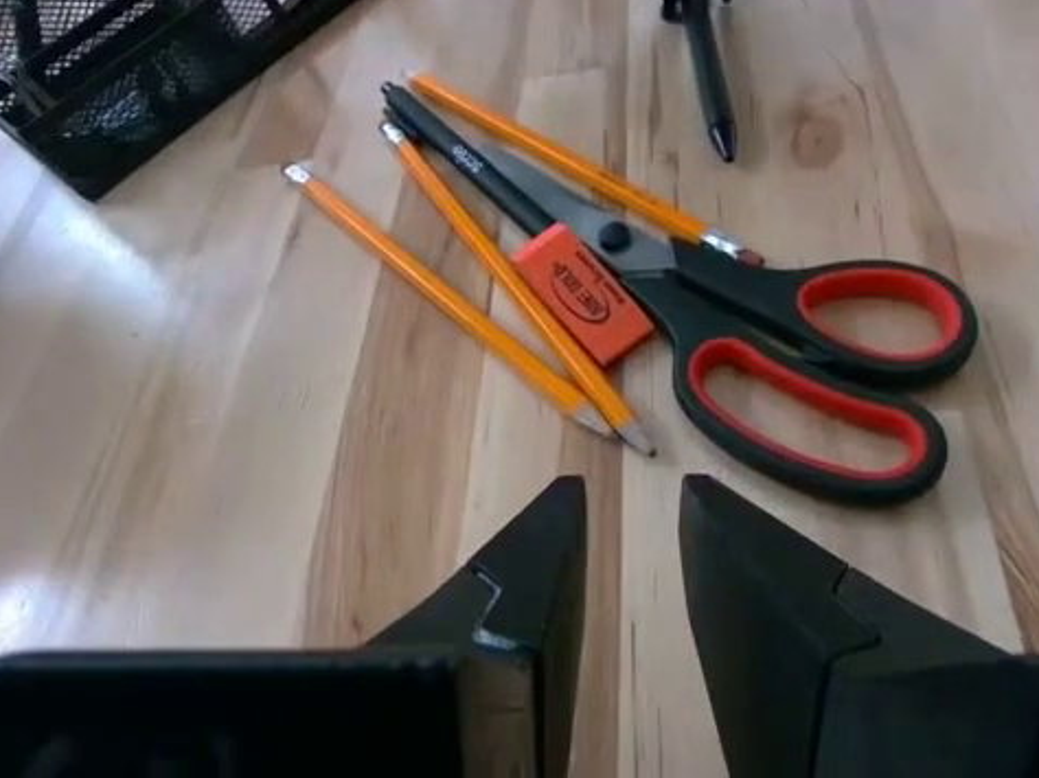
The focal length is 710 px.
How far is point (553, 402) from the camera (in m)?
0.209
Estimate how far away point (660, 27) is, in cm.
29.7
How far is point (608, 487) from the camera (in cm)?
19.3
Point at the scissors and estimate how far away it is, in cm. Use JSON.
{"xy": [731, 307], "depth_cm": 20.7}
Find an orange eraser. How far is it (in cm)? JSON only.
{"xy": [584, 294], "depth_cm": 21.6}
